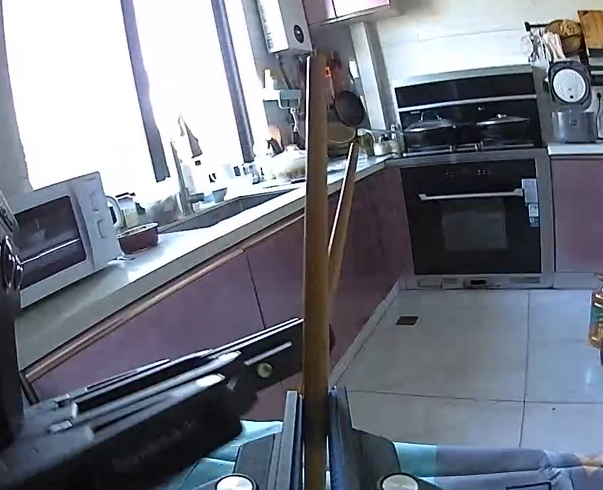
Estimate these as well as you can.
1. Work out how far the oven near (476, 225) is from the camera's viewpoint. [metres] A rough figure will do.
2.17
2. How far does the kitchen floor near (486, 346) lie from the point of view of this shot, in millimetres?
1723
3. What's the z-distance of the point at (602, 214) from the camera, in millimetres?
1805
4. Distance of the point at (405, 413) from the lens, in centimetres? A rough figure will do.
144
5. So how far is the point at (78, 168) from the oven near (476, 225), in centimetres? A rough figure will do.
188
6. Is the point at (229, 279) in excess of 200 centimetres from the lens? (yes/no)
no
